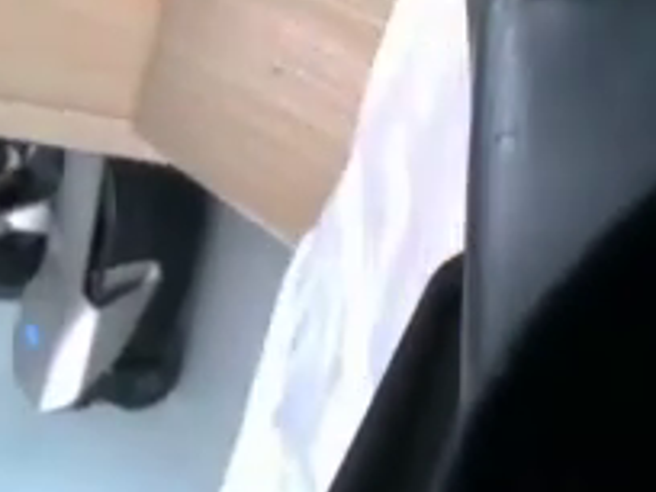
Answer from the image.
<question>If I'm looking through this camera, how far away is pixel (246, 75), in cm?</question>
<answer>55</answer>
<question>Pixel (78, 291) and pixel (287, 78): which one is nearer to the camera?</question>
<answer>pixel (287, 78)</answer>
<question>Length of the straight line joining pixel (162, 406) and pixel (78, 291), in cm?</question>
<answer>30</answer>
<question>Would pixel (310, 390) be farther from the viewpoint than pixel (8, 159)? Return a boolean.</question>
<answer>false</answer>
